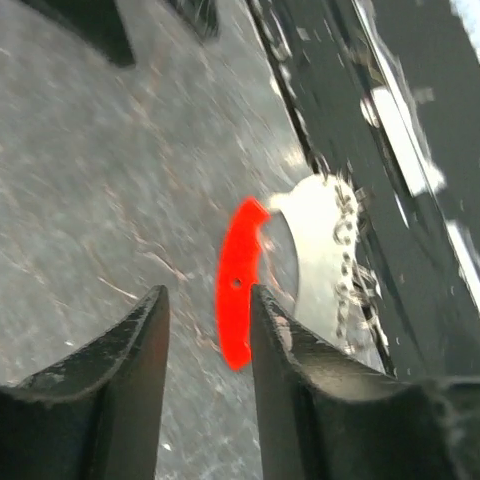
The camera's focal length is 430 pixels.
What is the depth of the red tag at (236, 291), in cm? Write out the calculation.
Physical size ≈ 11.4 cm
Edges: (227, 362), (249, 197)
Apparent size = √((249 − 227)² + (362 − 197)²) = 166 px
Depth = focal length × physical size / apparent size = 430 × 11.4 / 166 = 29.5 cm
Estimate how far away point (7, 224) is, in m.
0.346
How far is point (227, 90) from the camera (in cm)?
30.4
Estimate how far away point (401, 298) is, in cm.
27.2
